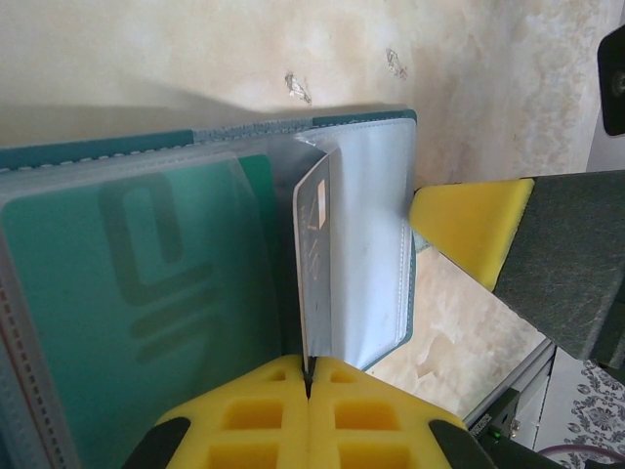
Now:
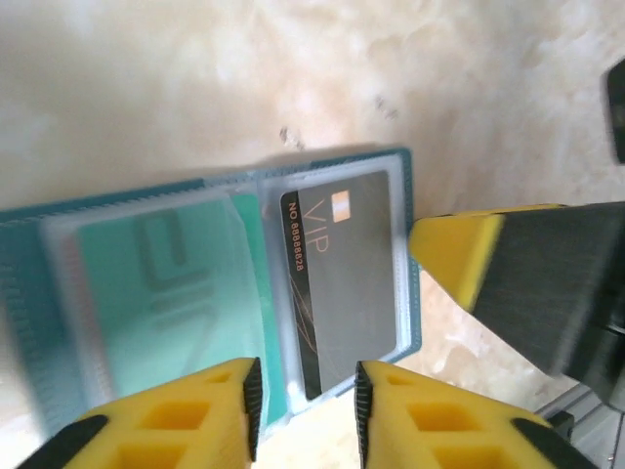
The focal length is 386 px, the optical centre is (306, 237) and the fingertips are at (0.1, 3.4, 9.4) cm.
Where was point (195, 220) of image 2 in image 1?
[193, 191]
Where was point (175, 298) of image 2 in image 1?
[166, 311]
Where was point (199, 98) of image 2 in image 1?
[185, 12]
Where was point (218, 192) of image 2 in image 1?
[220, 151]
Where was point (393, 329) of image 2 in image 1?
[392, 319]
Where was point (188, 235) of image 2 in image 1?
[182, 214]
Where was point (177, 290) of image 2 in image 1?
[169, 299]
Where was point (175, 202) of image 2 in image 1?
[163, 164]
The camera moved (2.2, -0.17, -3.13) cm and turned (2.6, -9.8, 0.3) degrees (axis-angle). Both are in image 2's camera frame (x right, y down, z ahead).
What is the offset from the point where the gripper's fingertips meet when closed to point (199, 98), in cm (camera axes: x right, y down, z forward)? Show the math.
In image 1: (185, 12)
Lens distortion: small
Corrected for the turn = (185, 12) rotated by (-2.6, 9.8, -0.3) degrees = (255, 43)
Shift in x = 255 − 199 = 56 px
Pixels from centre = 255 − 306 = -51 px
Depth = (focal length × move right − pixels from centre × move ahead) / shift = (386 × 2.2 − (-51) × (-3.13)) / 56 = (849.2 − 159.63) / 56 = 689.57 / 56 = 12.3 cm
Right of the camera = (x − centre x) × depth / focal length = (199 − 306) × 12.3 / 386 = -3.4 cm
Down from the camera = (y − centre y) × depth / focal length = (98 − 237) × 12.3 / 386 = -4.4 cm
Offset = (right, down, depth) − fingertips = (-3.4, -4.4, 12.3) − (0.1, 3.4, 9.4) = (-3.5, -7.8, 2.9) cm
If I closed now, would that point be between the fingertips? no
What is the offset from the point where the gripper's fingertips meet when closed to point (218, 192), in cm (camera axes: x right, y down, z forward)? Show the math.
In image 1: (220, 151)
Lens distortion: small
Corrected for the turn = (220, 151) rotated by (-2.6, 9.8, -0.3) degrees = (287, 171)
Shift in x = 287 − 218 = 69 px
Pixels from centre = 287 − 306 = -19 px
Depth = (focal length × move right − pixels from centre × move ahead) / shift = (386 × 2.2 − (-19) × (-3.13)) / 69 = (849.2 − 59.47) / 69 = 789.73 / 69 = 11.4 cm
Right of the camera = (x − centre x) × depth / focal length = (218 − 306) × 11.4 / 386 = -2.6 cm
Down from the camera = (y − centre y) × depth / focal length = (192 − 237) × 11.4 / 386 = -1.3 cm
Offset = (right, down, depth) − fingertips = (-2.6, -1.3, 11.4) − (0.1, 3.4, 9.4) = (-2.7, -4.7, 2.0) cm
If I closed now, would that point be between the fingertips? no
